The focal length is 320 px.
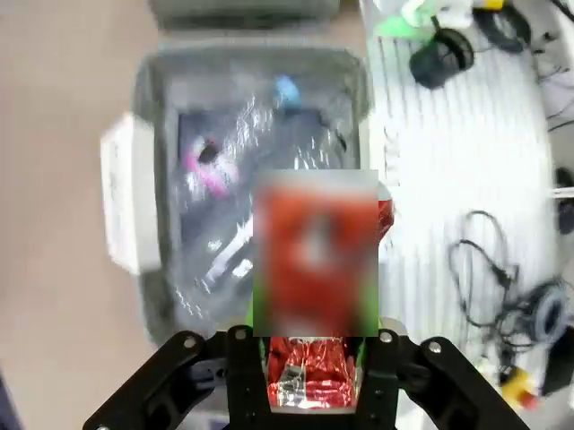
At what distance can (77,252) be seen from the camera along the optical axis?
363 mm

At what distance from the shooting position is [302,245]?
11.5 cm

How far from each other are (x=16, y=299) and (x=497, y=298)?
71.6 centimetres

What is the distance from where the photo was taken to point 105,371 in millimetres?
372

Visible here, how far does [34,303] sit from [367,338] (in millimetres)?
483

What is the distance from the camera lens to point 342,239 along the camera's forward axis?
0.375ft

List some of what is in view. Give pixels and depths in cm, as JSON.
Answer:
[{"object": "red can", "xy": [308, 268], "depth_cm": 11.4}]

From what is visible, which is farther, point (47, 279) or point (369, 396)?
point (47, 279)

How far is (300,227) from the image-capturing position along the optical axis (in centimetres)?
11.6

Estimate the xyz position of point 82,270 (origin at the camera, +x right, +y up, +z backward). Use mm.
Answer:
(-278, -51, -364)

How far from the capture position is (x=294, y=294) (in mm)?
114

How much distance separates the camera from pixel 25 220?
1.178ft

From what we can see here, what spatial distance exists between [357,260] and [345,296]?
0.045 feet

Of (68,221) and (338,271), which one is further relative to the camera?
(68,221)

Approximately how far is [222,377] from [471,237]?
0.393 meters

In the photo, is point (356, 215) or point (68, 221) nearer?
point (356, 215)

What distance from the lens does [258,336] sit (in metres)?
0.112

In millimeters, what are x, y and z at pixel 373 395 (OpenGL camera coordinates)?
(23, -47, -84)
